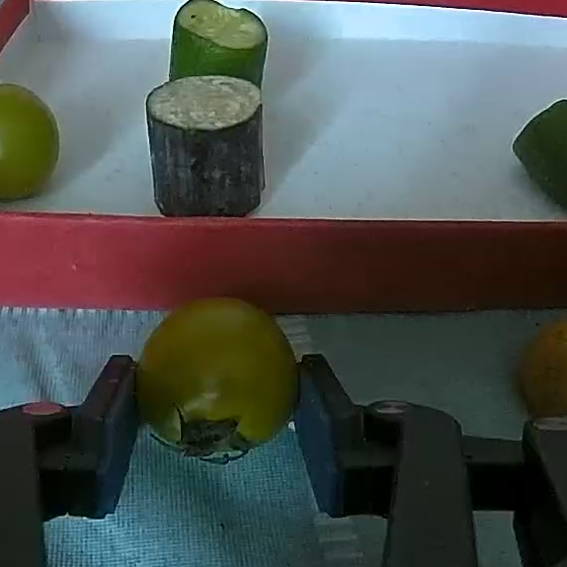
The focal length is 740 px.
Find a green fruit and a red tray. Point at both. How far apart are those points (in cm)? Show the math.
Green fruit: at (217, 375), depth ≈ 13.7 cm
Red tray: at (323, 254), depth ≈ 18.1 cm
Offset across the image ≈ 3.3 cm
Depth offset = 18.1 - 13.7 = 4.4 cm
Total distance = √(offset across the image² + depth offset²) = √(3.3² + 4.4²) = 5.5 cm
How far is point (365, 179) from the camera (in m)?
0.24
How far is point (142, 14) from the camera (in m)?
0.33
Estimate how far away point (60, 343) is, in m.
0.19
